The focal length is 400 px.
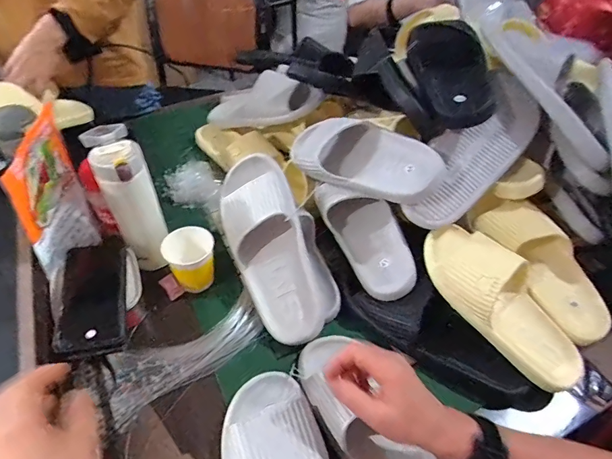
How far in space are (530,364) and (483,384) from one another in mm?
62

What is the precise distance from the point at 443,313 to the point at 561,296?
16.9cm

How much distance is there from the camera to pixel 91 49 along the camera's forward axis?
785 millimetres

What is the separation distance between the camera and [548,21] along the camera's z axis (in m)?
1.08

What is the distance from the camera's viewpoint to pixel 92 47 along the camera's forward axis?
78.3 centimetres

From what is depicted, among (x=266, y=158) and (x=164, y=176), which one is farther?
(x=164, y=176)

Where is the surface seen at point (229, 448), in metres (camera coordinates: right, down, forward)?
(-0.085, 0.243, 0.444)

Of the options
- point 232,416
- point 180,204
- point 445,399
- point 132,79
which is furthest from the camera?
point 132,79

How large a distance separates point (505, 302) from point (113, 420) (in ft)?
1.69

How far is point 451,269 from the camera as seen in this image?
1.724 feet

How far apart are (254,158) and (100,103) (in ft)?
1.66

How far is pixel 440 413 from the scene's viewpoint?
15.31 inches

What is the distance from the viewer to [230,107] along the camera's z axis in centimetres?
84.0

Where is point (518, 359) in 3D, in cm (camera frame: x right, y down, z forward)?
(26.6, 16.3, 50.3)

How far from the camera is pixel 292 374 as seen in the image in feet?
1.69

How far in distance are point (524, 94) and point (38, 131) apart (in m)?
0.66

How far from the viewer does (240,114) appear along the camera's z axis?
830 mm

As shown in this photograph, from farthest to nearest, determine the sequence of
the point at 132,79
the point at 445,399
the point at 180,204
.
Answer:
the point at 132,79
the point at 180,204
the point at 445,399

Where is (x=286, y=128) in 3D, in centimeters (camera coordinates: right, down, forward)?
(-4.0, -20.4, 80.4)

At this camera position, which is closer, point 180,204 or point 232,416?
point 232,416

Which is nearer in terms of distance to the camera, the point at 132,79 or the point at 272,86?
the point at 272,86

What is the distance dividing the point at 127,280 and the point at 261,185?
0.745ft

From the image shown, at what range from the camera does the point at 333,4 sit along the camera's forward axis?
244.4 centimetres
